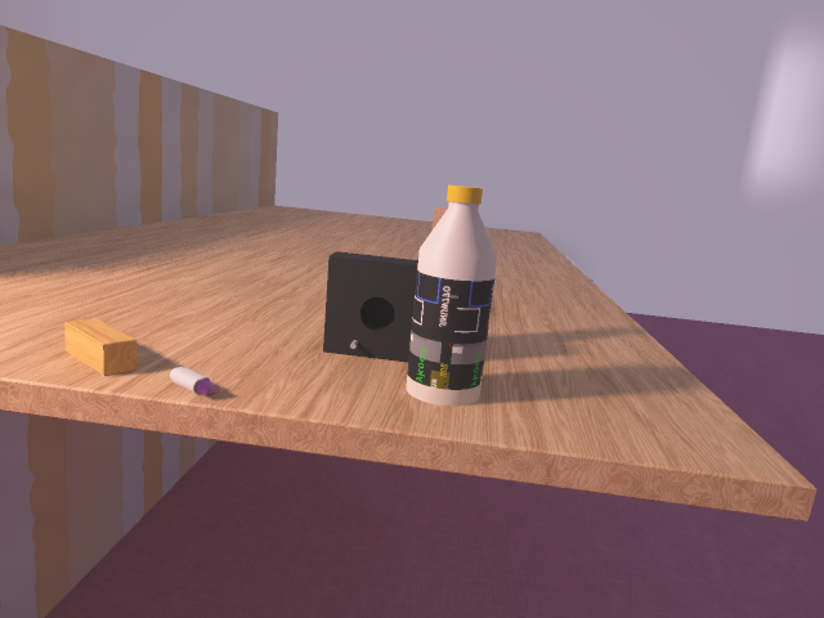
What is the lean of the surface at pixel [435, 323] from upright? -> 0 deg
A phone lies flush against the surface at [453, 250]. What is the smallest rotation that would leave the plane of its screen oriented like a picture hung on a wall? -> 29 deg
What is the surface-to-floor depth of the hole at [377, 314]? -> 2 cm
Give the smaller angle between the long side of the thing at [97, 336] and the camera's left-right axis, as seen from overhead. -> 40 deg
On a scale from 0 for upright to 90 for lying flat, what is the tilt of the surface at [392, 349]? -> 0 deg
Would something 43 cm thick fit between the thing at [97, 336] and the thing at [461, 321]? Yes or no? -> No
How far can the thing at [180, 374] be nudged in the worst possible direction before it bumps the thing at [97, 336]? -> 4 cm
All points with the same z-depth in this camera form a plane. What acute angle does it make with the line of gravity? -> 13 deg
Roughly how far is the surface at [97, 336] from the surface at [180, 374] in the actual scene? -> 9 cm
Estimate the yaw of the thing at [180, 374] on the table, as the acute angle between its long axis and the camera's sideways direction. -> 38 deg
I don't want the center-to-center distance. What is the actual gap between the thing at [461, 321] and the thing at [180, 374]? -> 16 cm
